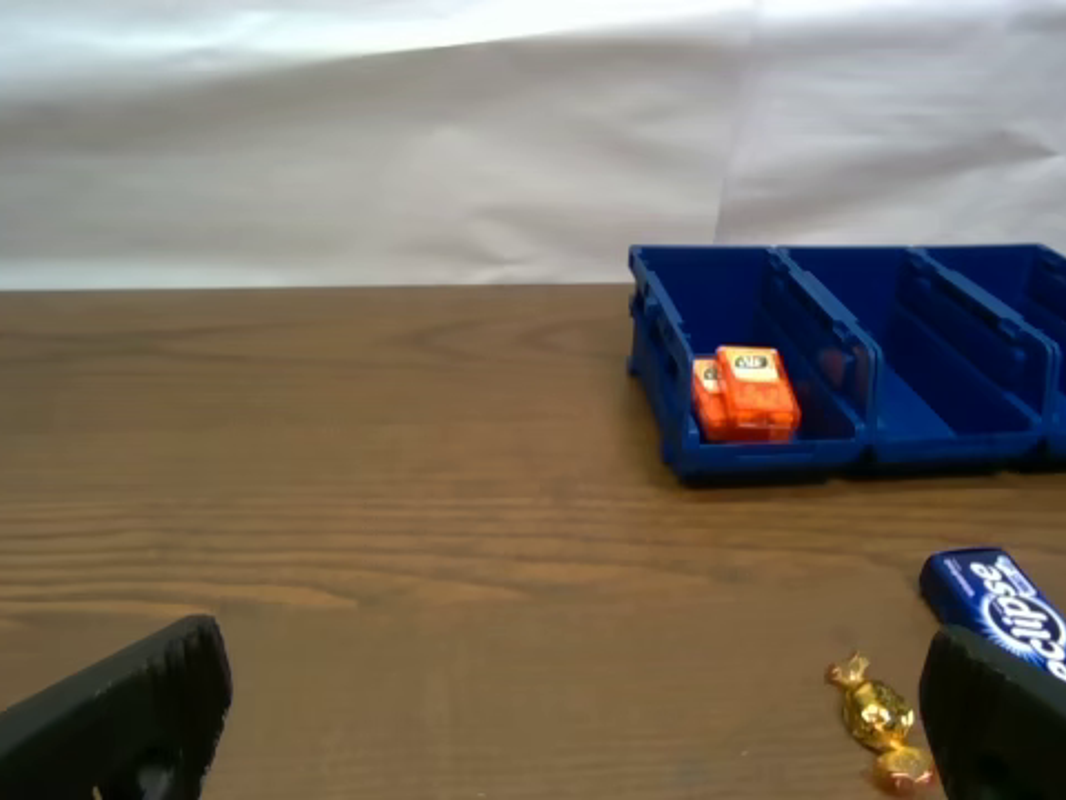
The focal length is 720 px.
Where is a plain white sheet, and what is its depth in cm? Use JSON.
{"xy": [123, 143], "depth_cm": 52.7}
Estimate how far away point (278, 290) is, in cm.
59.1
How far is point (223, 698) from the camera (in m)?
0.101
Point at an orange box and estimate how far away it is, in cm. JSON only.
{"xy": [760, 401], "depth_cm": 38.5}
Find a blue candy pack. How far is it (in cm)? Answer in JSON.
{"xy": [982, 596], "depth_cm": 29.9}
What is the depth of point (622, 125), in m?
0.540
